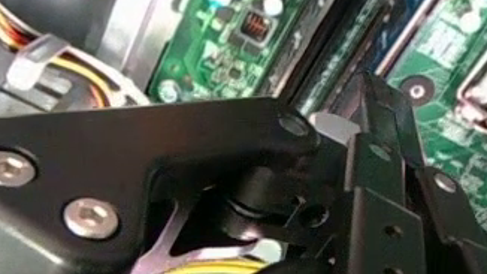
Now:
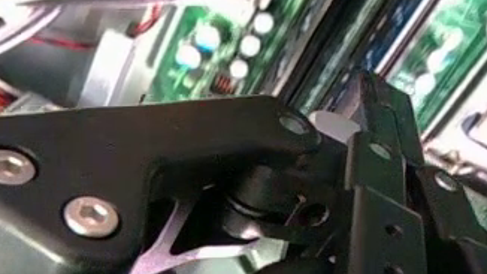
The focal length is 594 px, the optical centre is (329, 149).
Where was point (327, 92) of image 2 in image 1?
[366, 32]
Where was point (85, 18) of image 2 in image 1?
out of view
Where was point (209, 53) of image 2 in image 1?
out of view
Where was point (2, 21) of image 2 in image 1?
out of view
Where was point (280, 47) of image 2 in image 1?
out of view
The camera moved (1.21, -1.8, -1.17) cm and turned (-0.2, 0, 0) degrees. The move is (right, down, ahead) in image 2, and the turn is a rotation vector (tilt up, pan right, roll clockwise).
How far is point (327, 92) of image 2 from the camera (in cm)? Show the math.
Match in image 1: (366, 32)
Lens distortion: small
With the camera's turn undone = (366, 32) rotated by (0.2, 0, 0) degrees = (366, 30)
Parallax in y = 30 - 92 = -62 px
Pixels from centre = 30 - 149 = -119 px
Depth = (focal length * move down - pixels from centre * move ahead) / parallax = (594 * (-1.8) - (-119) * (-1.17)) / (-62) = (-1069.2 - 139.23) / (-62) = -1208.43 / (-62) = 19.5 cm
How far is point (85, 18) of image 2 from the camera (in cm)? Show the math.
Match in image 1: out of view, so can't triangulate
Depth ≈ 20.9 cm
